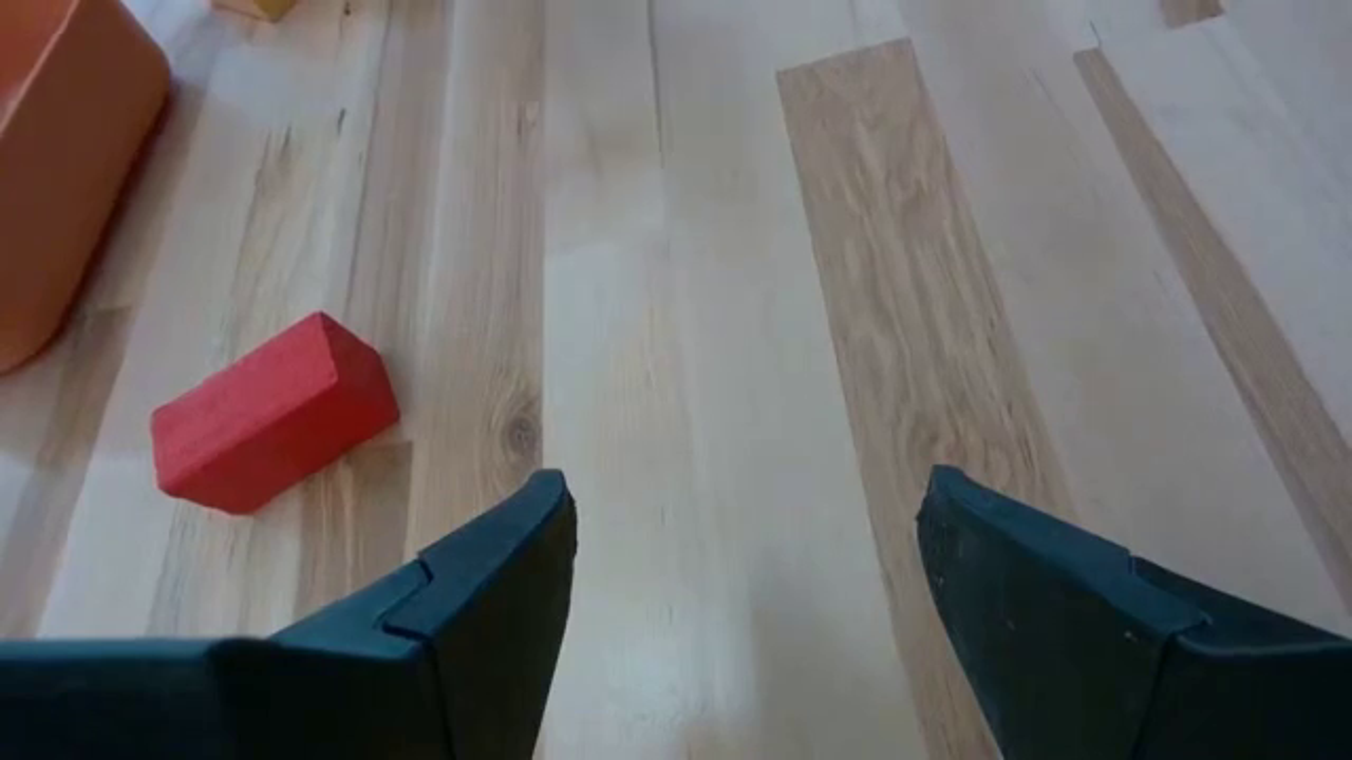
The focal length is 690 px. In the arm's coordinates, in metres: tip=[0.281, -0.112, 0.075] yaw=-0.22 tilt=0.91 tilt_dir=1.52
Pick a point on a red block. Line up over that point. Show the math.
Red block: at (292, 404)
Where the gripper would land: (786, 606)
Gap right in the image: about -0.133 m
Gap up in the image: about 0.056 m
Image right, in the arm's axes = (cos(yaw), sin(yaw)) = (cos(-0.22), sin(-0.22)) = (0.976, -0.218)
Image up, in the arm's axes = (-sin(yaw), cos(yaw)) = (0.218, 0.976)
Move = gap right * image right + gap up * image up = -0.133 * (0.976, -0.218) + 0.056 * (0.218, 0.976) = (-0.118, 0.084) m
Goal = tip + move = (0.281, -0.112) + (-0.118, 0.084) = (0.163, -0.028) m
Distance to move = sqrt((-0.118)^2 + 0.084^2) = 0.145 m
Lined up to begin with (within 0.02 m)? 0.145 >= 0.02, so no
